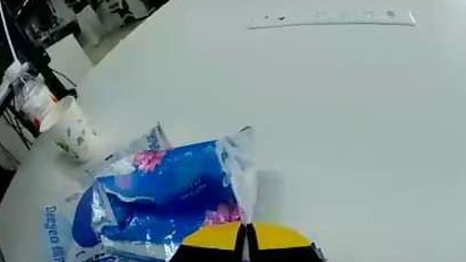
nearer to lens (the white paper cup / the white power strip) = white paper cup
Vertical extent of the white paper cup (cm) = 8.0
